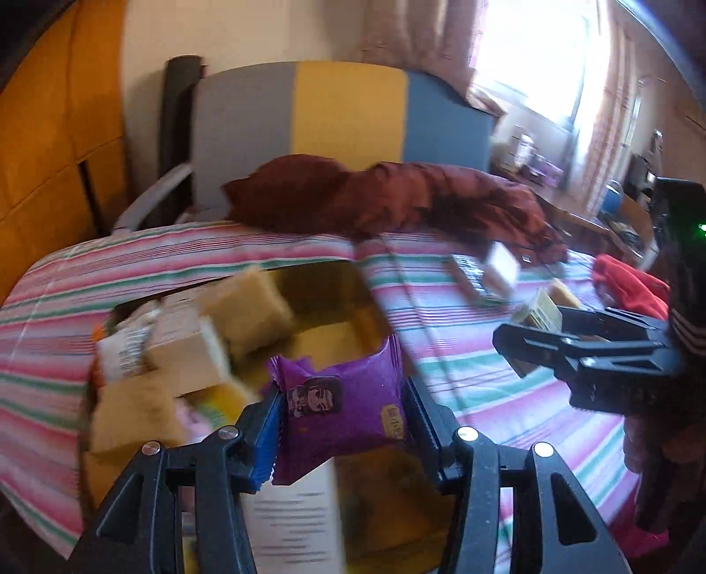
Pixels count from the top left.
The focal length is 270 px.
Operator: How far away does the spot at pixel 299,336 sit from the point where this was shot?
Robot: Roughly 270 millimeters.
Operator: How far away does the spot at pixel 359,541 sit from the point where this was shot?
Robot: Roughly 145 millimeters.
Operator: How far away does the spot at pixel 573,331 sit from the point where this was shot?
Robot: Roughly 156 millimeters.
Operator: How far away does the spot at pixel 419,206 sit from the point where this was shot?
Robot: Roughly 404 millimeters.
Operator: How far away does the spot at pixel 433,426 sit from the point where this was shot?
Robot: Roughly 77 millimeters.
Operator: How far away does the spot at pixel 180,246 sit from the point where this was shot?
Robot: Roughly 369 millimeters.
